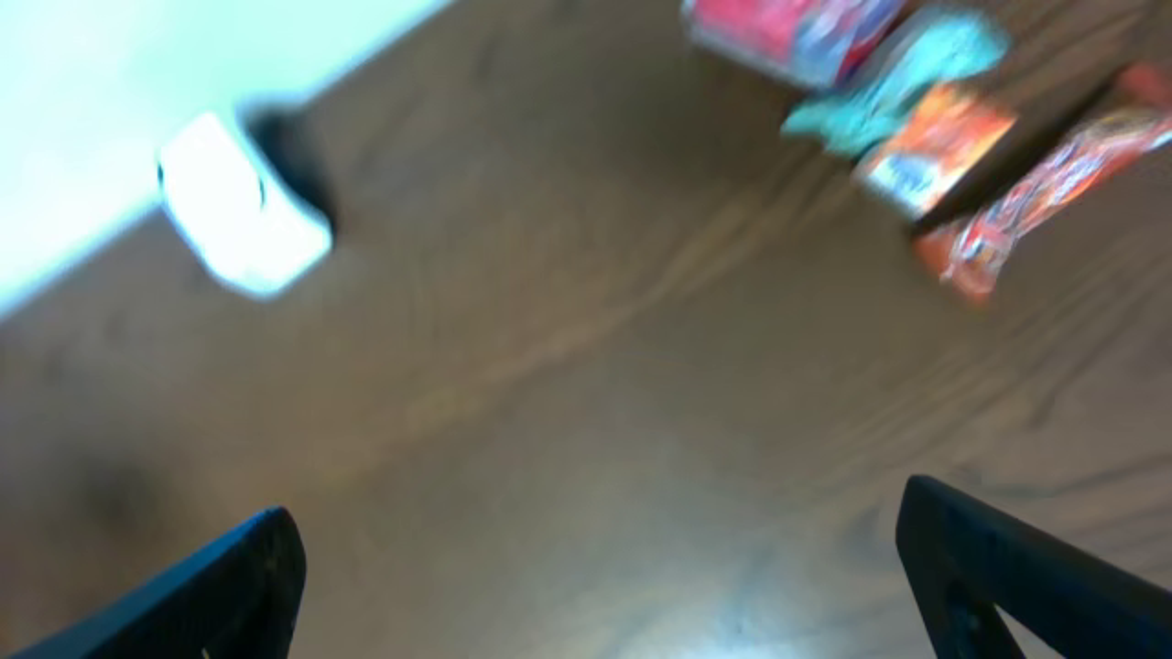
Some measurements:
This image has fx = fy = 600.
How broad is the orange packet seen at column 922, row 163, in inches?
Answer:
1.9in
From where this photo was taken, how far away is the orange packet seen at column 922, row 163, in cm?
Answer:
36.7cm
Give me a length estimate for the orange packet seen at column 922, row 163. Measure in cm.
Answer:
7.9cm
